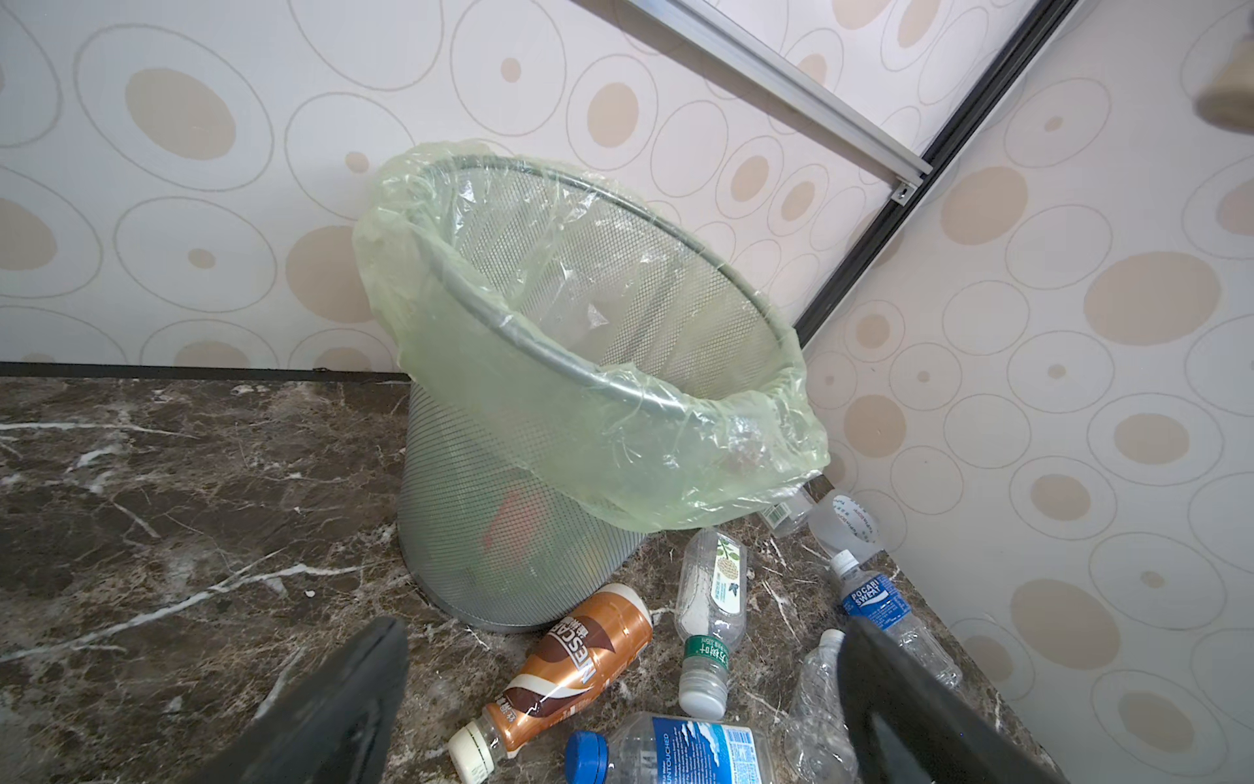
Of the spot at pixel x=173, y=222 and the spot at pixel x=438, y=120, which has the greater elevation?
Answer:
The spot at pixel x=438, y=120.
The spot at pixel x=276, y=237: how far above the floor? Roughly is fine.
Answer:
5 in.
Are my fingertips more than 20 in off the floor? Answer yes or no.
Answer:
No.
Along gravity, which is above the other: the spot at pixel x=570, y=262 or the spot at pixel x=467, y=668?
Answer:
The spot at pixel x=570, y=262.
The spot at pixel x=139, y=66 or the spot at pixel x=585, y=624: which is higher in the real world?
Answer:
The spot at pixel x=139, y=66.
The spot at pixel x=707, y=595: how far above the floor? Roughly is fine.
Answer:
2 in.
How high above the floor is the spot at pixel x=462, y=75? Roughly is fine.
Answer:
12 in.
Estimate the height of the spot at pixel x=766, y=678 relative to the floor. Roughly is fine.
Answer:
0 in.
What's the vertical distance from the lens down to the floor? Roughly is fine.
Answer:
15 in.
